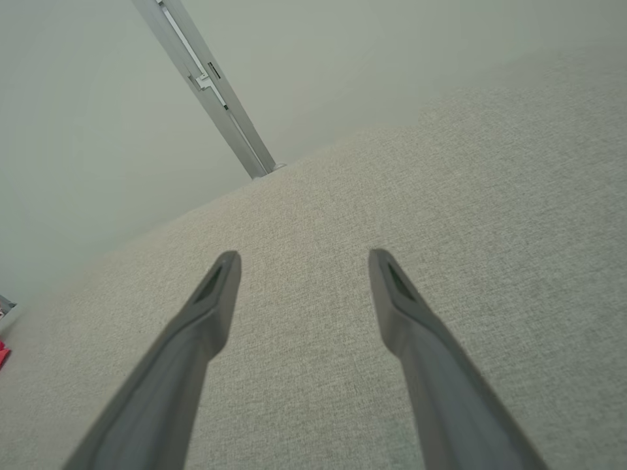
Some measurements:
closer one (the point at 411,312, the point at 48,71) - The point at 411,312.
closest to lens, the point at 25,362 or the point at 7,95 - The point at 25,362.
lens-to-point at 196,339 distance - 7.4 cm.
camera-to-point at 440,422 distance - 6.2 cm.
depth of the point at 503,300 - 18.5 cm.
